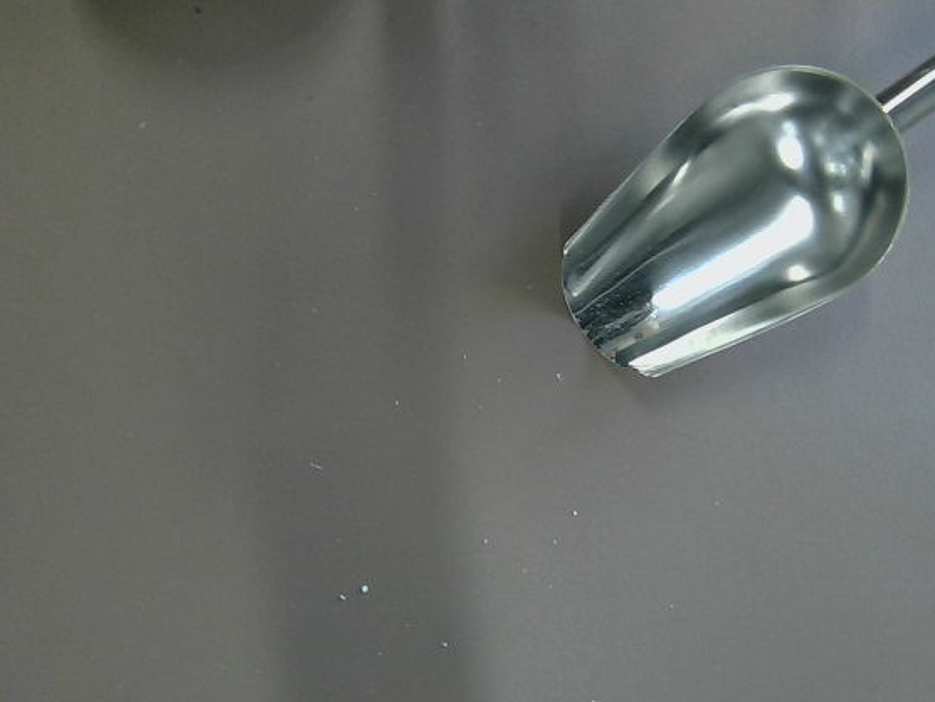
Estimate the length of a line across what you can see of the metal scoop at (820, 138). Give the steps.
Actual span ~ 8.7 cm
Edges: (773, 67), (891, 244)
Span in the image = sqrt((891 - 773)**2 + (244 - 67)**2) = 213 px
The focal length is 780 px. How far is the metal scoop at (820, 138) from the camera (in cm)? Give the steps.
Depth = focal length * actual span / span in the image = 780 * 8.7 / 213 = 31.9 cm
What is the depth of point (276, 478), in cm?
35.7
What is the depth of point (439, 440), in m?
0.36
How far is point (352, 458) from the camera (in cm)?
35.7
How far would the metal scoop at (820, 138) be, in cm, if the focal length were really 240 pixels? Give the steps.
Depth = focal length * actual span / span in the image = 240 * 8.7 / 213 = 9.8 cm
